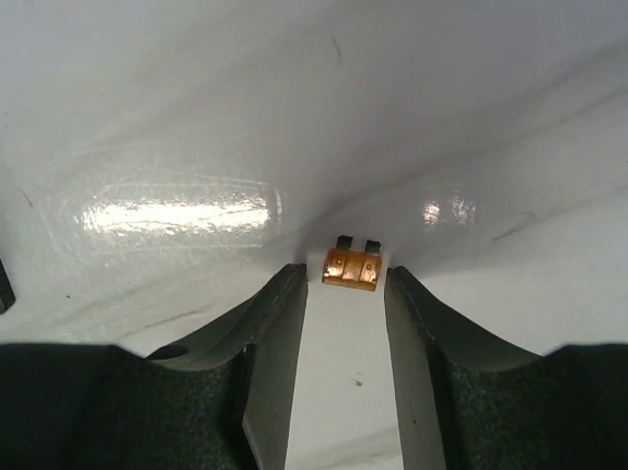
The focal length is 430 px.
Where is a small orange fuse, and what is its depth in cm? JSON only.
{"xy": [348, 268], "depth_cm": 14.5}
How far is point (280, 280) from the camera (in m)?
0.123
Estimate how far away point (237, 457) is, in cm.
6.8
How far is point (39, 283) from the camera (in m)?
0.156
